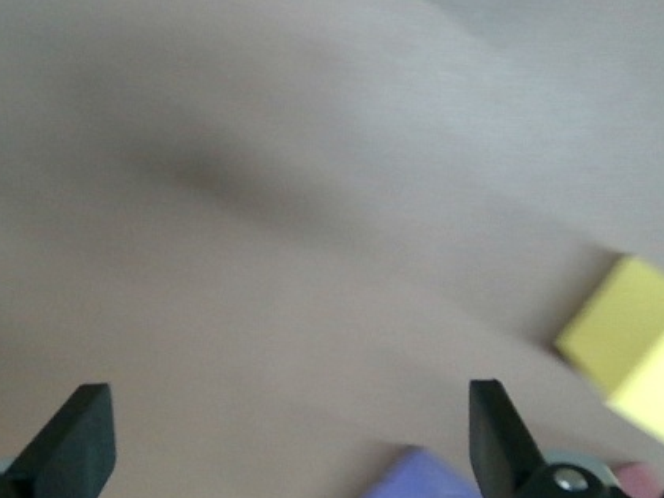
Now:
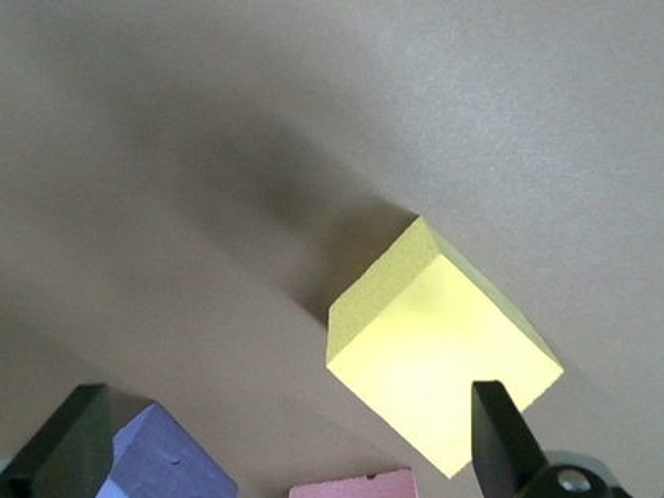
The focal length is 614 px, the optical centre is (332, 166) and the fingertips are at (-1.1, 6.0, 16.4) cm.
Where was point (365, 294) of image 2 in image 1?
[612, 329]
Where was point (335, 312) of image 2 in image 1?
[577, 342]
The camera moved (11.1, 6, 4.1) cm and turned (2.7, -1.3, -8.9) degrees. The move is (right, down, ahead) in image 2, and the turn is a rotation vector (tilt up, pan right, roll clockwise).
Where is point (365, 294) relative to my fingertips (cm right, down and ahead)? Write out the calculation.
Match in image 1: (612, 329)
Lens distortion: small
With the camera's turn undone = (612, 329) rotated by (-2.7, 1.3, 8.9) degrees = (602, 406)
Shift in x = 602 - 365 = 237 px
Pixels from centre = 602 - 332 = 270 px
Depth = (focal length · move right - pixels from centre · move ahead) / shift = (614 · 11.1 - 270 · 4.1) / 237 = (6815.4 - 1107) / 237 = 5708.4 / 237 = 24.1 cm
Right of the camera = (x - centre x) · depth / focal length = (365 - 332) · 24.1 / 614 = 1.3 cm
Down from the camera = (y - centre y) · depth / focal length = (294 - 166) · 24.1 / 614 = 5.0 cm
From the fingertips = (right, down, depth) - fingertips = (1.3, 5.0, 24.1) - (-1.1, 6.0, 16.4) = (2.4, -1.0, 7.7) cm
Is that point where the fingertips would close? no
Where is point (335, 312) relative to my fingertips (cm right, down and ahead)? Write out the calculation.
Match in image 1: (577, 342)
Lens distortion: small
With the camera's turn undone = (577, 342) rotated by (-2.7, 1.3, 8.9) degrees = (564, 413)
Shift in x = 564 - 335 = 229 px
Pixels from centre = 564 - 332 = 232 px
Depth = (focal length · move right - pixels from centre · move ahead) / shift = (614 · 11.1 - 232 · 4.1) / 229 = (6815.4 - 951.2) / 229 = 5864.2 / 229 = 25.6 cm
Right of the camera = (x - centre x) · depth / focal length = (335 - 332) · 25.6 / 614 = 0.1 cm
Down from the camera = (y - centre y) · depth / focal length = (312 - 166) · 25.6 / 614 = 6.1 cm
From the fingertips = (right, down, depth) - fingertips = (0.1, 6.1, 25.6) - (-1.1, 6.0, 16.4) = (1.2, 0.1, 9.2) cm
Is that point where the fingertips would close? no
